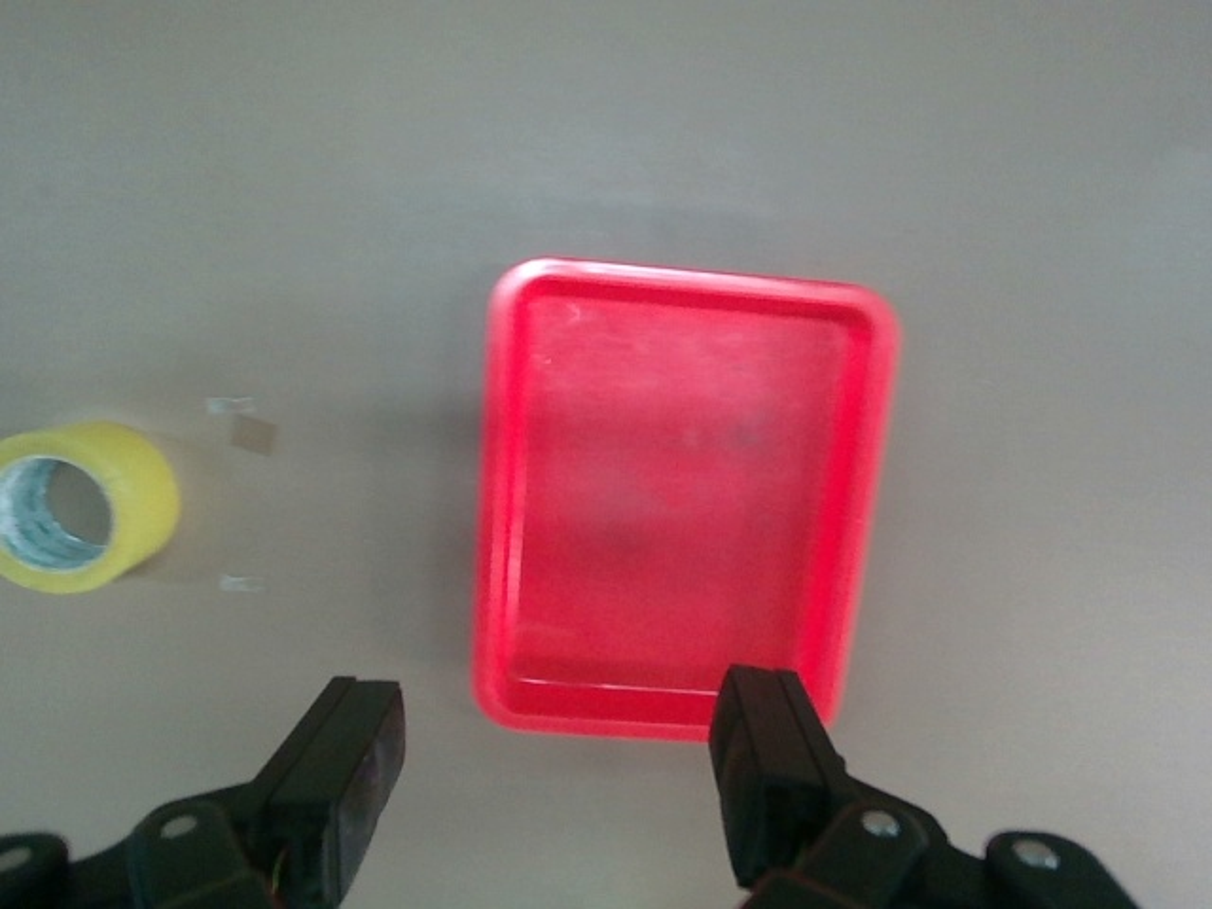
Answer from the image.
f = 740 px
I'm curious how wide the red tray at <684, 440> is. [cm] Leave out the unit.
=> 26.2
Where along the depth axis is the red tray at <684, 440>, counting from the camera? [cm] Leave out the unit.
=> 51.5
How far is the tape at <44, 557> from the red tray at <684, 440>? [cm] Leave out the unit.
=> 44.4
